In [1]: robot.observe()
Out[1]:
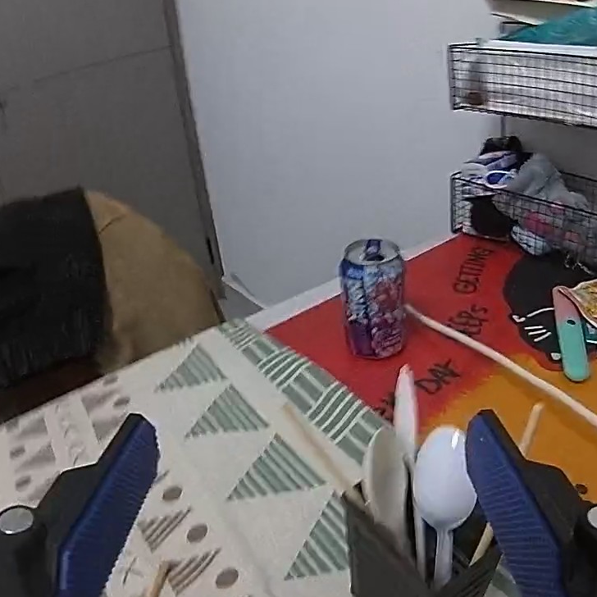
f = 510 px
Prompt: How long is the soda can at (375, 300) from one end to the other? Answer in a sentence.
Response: I make the soda can at (375, 300) about 4.8 inches.

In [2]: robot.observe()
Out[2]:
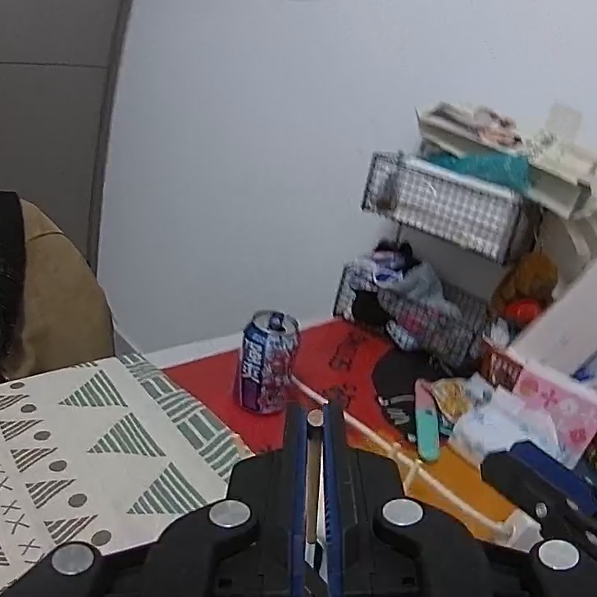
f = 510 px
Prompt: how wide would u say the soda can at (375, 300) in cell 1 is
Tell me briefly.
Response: Approximately 2.4 inches.

